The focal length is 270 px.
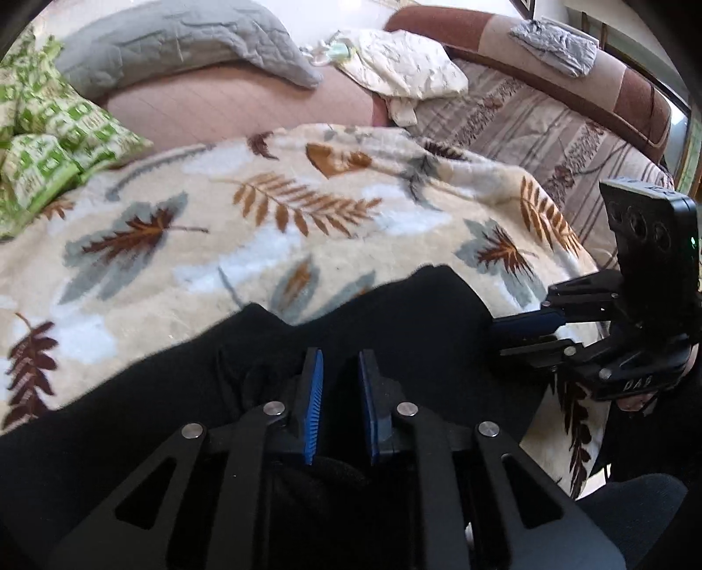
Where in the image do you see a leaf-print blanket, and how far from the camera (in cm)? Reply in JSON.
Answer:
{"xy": [272, 228], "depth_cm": 23.2}

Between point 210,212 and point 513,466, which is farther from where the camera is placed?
point 210,212

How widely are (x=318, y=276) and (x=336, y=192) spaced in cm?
14.9

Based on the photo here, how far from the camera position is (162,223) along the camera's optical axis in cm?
21.2

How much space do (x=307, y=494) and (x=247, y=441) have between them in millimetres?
46

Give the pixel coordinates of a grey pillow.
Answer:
(176,44)

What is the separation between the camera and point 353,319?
0.476 feet

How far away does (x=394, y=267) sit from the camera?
0.221m

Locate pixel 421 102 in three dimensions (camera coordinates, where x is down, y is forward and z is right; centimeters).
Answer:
(-51.9, 60.7, 23.6)

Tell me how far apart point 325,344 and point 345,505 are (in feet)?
0.254

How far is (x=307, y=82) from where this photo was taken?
44.9 centimetres

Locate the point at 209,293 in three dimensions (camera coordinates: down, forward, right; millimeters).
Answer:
(5, 165, -85)

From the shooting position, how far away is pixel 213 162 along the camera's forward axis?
0.322 m

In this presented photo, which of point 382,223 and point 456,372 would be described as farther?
point 382,223

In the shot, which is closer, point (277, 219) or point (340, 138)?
point (277, 219)

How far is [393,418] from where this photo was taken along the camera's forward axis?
7.4 cm

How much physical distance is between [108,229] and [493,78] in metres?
0.886

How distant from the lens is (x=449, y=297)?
174mm

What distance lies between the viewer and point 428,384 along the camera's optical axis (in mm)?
126
